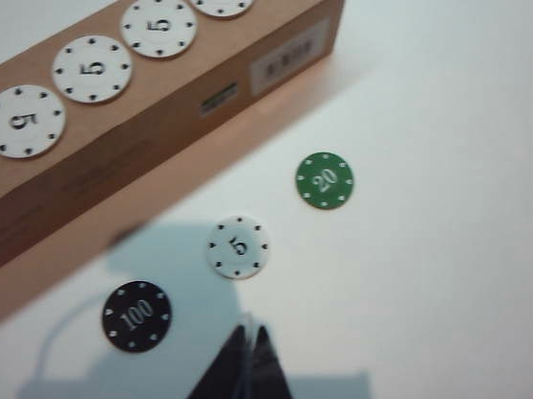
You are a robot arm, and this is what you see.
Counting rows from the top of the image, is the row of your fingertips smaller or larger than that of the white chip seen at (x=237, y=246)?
Larger.

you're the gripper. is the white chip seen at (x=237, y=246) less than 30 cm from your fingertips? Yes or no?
Yes.

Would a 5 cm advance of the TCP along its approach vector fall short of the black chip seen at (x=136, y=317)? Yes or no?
Yes.

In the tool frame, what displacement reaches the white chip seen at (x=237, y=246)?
Left: 3 cm; down: 9 cm; forward: 15 cm.

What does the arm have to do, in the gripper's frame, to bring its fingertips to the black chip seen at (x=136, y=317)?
Left: 8 cm; down: 12 cm; forward: 11 cm.

